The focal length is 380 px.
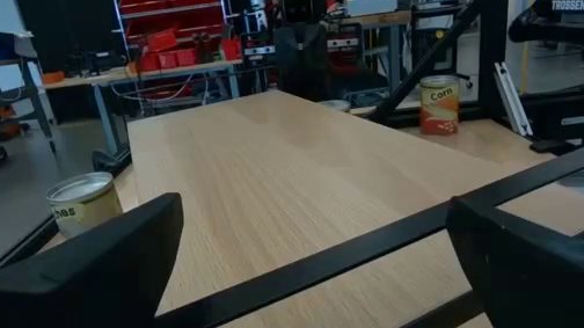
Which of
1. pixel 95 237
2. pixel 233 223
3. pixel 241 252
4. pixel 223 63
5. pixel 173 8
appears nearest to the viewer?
pixel 95 237

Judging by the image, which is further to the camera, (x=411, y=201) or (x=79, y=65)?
(x=79, y=65)

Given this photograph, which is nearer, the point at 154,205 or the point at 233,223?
the point at 154,205

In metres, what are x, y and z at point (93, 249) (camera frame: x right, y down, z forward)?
(-0.037, 0.016, 0.069)

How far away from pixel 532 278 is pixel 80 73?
4.116m

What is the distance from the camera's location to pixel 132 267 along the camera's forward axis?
78 millimetres

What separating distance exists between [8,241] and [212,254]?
283.3 centimetres

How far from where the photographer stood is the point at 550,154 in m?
0.565

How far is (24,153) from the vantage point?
3967mm

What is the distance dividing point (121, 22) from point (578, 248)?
5475 mm

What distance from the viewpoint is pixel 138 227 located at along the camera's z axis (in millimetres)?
80

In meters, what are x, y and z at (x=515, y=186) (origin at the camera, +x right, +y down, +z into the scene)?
(0.078, 0.008, 0.130)

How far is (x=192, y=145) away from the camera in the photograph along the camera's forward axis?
31.1 centimetres

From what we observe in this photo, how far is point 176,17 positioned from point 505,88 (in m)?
4.856

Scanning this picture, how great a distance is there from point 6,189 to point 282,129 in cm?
371.2

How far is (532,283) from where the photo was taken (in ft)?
0.256

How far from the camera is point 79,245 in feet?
0.233

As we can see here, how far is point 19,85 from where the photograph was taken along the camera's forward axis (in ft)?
12.563

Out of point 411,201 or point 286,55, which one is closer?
point 411,201

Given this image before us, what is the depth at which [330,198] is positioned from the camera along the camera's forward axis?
0.647ft

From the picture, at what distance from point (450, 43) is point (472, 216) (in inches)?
27.59

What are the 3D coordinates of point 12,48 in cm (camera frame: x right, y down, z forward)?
(-275.2, -113.9, 359.5)

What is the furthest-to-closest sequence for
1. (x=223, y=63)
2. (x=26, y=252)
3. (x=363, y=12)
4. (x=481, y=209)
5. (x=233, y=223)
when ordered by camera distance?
(x=223, y=63) > (x=363, y=12) > (x=26, y=252) > (x=233, y=223) > (x=481, y=209)
